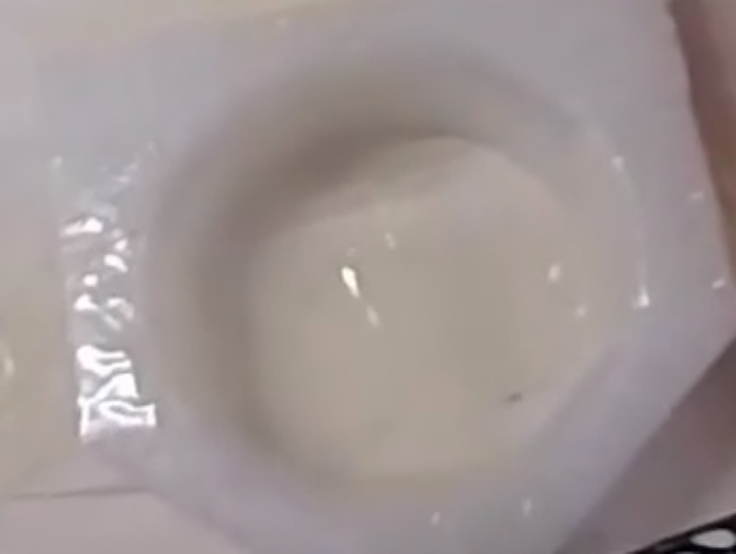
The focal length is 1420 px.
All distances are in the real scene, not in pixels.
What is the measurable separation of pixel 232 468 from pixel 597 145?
0.361 feet

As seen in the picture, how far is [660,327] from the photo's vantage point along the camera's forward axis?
12.21 inches

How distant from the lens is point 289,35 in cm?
33.4

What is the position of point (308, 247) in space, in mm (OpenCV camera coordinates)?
(-15, -7, 353)

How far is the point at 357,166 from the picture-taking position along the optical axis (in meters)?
0.35

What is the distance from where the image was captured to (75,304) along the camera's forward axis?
1.045 ft

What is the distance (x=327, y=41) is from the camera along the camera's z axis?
13.20 inches

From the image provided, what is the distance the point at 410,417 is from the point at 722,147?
104mm

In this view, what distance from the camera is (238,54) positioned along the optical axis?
33.3 centimetres

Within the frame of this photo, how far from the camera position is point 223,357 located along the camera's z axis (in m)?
0.34

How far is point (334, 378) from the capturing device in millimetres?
347

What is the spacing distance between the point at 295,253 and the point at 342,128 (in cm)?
3.3

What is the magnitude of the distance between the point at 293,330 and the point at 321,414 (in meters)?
0.02

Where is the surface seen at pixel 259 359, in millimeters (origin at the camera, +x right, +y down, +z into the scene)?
(-26, 20, 345)

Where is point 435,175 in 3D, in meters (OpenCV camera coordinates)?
(0.017, -0.025, 0.355)

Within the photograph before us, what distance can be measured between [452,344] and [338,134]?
2.31 inches

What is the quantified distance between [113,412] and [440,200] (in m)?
0.10

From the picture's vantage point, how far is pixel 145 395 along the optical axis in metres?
0.31
